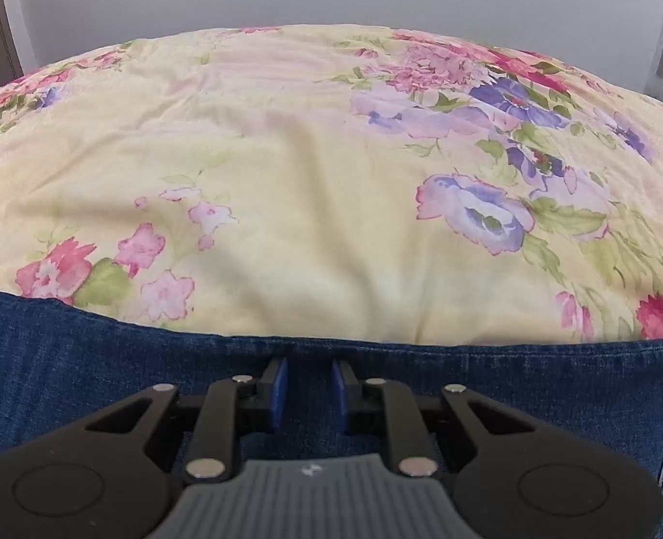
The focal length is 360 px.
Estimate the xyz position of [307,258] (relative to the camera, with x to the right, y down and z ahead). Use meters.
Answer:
(-0.012, -0.006, 0.184)

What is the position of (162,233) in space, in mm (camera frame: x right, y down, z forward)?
(-100, -22, 199)

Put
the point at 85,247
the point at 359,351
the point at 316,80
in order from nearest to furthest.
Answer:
the point at 359,351
the point at 85,247
the point at 316,80

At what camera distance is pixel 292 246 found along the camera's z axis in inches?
7.46

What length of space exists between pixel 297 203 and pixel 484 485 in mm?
183

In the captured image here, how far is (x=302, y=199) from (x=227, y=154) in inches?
3.18

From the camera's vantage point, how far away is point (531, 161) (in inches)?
9.50

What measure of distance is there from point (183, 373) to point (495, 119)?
12.54 inches

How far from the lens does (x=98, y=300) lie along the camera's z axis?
172 millimetres

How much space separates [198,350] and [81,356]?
66mm

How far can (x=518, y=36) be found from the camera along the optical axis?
3.964ft

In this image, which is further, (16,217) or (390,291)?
(16,217)

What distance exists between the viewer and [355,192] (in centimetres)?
21.1

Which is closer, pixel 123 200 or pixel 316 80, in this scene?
pixel 123 200

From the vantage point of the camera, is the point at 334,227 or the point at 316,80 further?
the point at 316,80

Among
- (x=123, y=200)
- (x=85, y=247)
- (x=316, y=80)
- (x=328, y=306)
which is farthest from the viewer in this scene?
(x=316, y=80)

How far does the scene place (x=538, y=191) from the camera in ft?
0.720

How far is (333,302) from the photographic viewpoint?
0.551 feet

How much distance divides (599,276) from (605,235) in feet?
0.129

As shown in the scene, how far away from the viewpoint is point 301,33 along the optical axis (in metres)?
0.470

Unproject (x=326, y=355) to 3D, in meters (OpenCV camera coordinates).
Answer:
(-0.002, 0.032, 0.133)

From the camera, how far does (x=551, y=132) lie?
0.282 meters

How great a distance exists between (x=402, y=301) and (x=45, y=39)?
291.1cm
